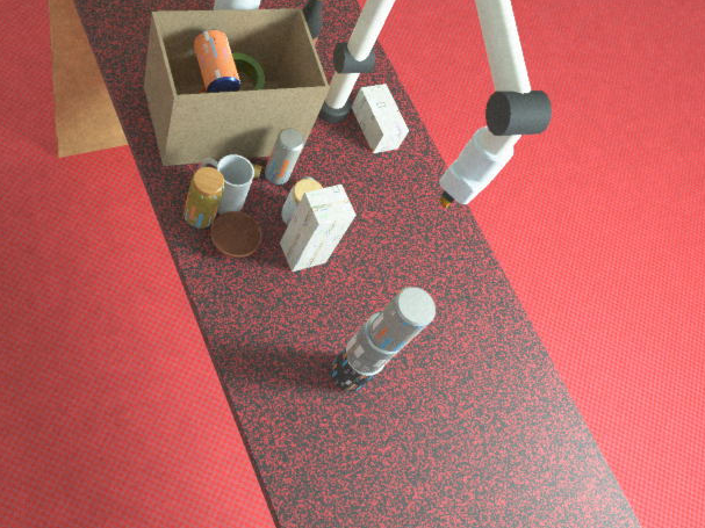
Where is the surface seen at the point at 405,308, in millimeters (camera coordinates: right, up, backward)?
(80, -66, -1129)

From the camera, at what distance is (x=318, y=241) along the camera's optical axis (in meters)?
1.397

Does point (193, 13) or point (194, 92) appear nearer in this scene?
point (193, 13)

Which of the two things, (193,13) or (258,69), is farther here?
(258,69)

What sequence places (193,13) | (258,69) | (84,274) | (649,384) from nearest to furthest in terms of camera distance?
(193,13) → (258,69) → (84,274) → (649,384)

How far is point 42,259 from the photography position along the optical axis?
88.97 inches

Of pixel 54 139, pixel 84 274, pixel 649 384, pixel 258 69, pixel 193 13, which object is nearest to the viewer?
pixel 193 13

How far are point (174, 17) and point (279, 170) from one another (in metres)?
0.351

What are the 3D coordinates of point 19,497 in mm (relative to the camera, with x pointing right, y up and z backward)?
(-887, -622, -1956)

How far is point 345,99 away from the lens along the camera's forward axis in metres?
1.641

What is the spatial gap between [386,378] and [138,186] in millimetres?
1374

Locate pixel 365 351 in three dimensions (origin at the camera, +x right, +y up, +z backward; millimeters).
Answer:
(21, -145, -1248)

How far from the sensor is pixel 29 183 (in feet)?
7.726

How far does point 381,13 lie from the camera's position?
4.640 feet

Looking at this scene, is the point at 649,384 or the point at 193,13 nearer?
the point at 193,13

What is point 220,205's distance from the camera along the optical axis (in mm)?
1469

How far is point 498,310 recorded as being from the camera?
1600 mm

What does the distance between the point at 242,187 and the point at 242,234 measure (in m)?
0.114

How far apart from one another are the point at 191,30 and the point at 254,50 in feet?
0.519

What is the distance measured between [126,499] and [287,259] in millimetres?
989

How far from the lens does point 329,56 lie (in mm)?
1771

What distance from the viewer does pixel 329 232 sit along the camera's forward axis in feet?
4.516

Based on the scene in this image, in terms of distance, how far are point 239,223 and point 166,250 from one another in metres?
0.993
